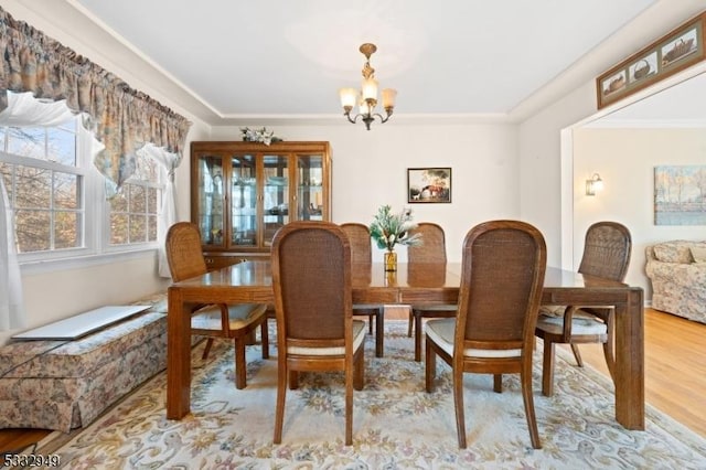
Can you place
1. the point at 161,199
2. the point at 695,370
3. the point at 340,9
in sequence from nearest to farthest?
the point at 340,9, the point at 695,370, the point at 161,199

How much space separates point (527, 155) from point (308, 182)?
2.76 m

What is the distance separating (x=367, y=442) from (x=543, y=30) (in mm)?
2729

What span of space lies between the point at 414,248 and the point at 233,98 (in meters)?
2.44

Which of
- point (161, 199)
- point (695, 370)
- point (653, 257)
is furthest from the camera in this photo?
point (653, 257)

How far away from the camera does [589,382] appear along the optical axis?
204 cm

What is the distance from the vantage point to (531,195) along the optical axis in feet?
12.7

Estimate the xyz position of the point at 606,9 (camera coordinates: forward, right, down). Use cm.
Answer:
(189, 153, -137)

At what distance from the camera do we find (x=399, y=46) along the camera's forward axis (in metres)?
2.29

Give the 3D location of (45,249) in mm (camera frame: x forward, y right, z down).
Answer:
(2029, -1993, 97)

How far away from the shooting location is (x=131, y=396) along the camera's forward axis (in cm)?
187

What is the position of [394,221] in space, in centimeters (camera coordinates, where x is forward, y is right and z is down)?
(204, 27, -9)

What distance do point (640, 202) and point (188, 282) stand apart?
5.15 meters

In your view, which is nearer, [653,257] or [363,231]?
[363,231]

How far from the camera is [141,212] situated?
9.77 feet

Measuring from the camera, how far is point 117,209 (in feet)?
8.78

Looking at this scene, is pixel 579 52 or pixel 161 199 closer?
pixel 579 52

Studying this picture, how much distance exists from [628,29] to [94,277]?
13.6 feet

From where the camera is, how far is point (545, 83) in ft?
9.68

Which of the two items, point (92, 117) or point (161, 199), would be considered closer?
point (92, 117)

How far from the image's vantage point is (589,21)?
6.60 feet

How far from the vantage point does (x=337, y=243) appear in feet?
4.53

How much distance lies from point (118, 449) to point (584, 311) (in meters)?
2.65
